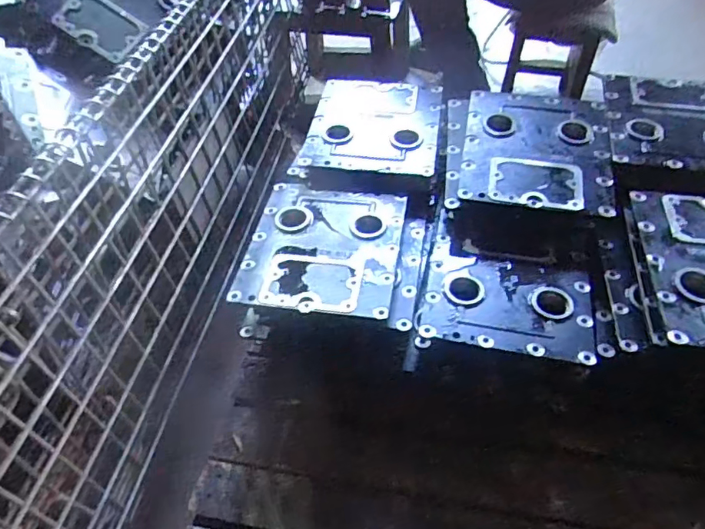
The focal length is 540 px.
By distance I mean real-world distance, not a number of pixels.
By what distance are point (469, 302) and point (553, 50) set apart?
4.398ft

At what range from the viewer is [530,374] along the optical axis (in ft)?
2.459

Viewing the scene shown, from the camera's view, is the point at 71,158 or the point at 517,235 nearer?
the point at 71,158

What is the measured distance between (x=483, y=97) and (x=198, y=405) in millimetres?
704

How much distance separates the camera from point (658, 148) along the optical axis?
0.815 metres

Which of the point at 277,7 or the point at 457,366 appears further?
the point at 277,7

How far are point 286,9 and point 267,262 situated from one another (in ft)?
2.674

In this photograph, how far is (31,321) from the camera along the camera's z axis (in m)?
0.549

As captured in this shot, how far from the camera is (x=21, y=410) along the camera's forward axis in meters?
0.547

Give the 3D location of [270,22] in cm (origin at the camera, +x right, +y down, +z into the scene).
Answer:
(-19.0, -56.0, 123.9)

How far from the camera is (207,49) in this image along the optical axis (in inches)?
35.55

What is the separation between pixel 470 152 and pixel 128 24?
616mm

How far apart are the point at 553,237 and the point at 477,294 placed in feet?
0.474

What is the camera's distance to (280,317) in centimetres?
84.8

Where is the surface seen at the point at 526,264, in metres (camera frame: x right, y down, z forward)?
(0.249, 0.001, 0.766)

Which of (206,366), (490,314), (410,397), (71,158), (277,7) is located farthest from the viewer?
(277,7)

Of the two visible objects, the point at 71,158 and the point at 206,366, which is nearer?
the point at 71,158

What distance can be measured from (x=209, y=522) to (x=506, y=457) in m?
0.412

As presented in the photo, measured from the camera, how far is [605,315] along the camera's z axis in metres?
0.732

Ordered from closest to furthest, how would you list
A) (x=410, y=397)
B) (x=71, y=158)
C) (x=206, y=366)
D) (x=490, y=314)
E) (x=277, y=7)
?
(x=71, y=158)
(x=490, y=314)
(x=410, y=397)
(x=206, y=366)
(x=277, y=7)

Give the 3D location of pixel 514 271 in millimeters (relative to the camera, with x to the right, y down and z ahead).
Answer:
(229, 9, 756)

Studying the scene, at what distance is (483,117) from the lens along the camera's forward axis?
0.883 m

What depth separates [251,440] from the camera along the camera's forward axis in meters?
0.819
